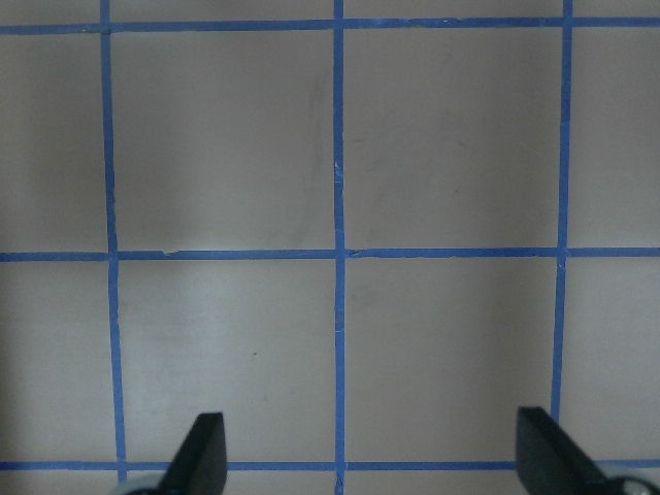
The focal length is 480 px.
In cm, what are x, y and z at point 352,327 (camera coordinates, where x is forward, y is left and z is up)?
(51.9, -2.2, -8.6)

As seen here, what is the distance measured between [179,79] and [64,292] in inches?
10.24

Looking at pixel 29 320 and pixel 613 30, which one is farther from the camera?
pixel 29 320

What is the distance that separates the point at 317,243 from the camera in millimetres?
511

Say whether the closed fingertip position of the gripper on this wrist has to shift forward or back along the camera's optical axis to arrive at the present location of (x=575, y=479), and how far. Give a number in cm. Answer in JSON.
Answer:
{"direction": "back", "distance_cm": 5.0}

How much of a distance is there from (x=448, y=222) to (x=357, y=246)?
9.9 cm

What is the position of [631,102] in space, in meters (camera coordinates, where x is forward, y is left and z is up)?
(0.495, -0.310, 0.150)

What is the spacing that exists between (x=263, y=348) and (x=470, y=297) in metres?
0.230

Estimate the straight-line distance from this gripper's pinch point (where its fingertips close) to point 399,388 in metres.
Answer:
0.381

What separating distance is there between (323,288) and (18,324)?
1.105 ft

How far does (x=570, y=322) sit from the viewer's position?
515 mm

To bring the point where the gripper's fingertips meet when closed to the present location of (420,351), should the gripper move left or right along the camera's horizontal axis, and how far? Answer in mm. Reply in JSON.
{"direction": "right", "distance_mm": 84}

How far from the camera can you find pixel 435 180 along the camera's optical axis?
1.655ft

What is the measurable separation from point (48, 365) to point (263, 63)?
0.402 m

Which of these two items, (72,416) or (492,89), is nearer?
(492,89)

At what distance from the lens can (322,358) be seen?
52.2 cm

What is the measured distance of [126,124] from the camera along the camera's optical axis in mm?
503

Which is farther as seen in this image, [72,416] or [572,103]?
[72,416]

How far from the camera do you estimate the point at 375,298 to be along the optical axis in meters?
0.515

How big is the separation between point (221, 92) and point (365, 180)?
176 mm

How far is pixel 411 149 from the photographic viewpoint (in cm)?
50.2

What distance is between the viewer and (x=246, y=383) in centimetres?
52.5

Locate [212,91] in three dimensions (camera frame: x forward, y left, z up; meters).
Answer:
(0.499, 0.124, 0.163)

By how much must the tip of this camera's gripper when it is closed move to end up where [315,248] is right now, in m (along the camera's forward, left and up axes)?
(0.352, 0.030, 0.057)

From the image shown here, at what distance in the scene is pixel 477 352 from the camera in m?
0.519
